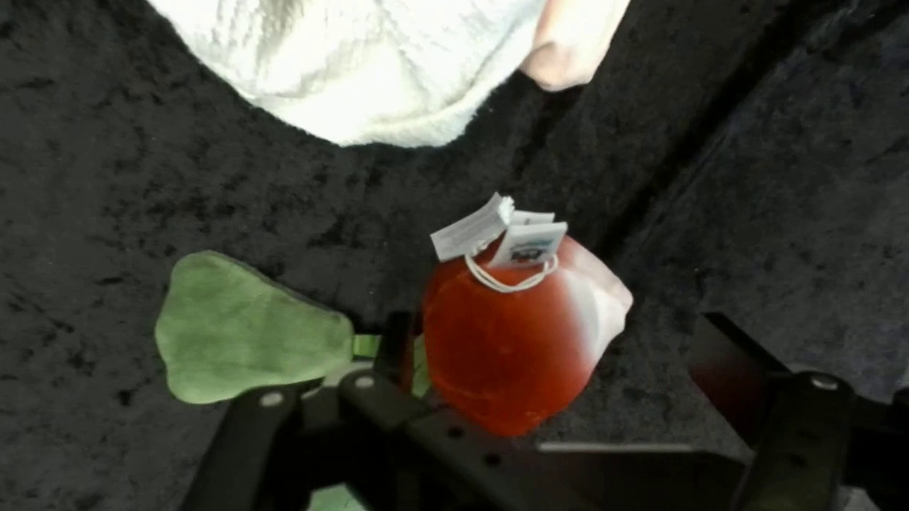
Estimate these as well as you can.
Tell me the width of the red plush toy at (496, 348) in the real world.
8.9 cm
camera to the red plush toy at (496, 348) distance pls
17.1 cm
